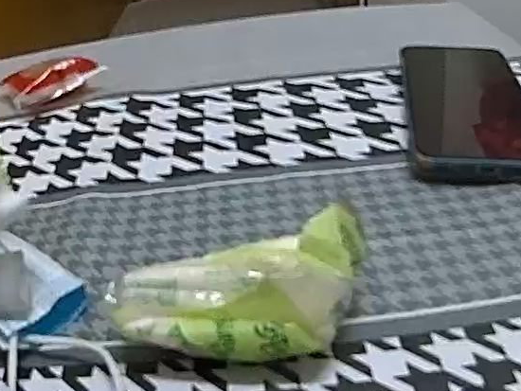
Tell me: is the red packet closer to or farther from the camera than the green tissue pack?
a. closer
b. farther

b.

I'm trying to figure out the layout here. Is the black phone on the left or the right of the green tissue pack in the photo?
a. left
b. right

b.

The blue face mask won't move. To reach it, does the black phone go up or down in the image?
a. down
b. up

a.

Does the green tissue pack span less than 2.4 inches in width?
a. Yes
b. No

a.

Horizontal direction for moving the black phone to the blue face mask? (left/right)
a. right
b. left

b.

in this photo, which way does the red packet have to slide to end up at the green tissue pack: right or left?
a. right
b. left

a.

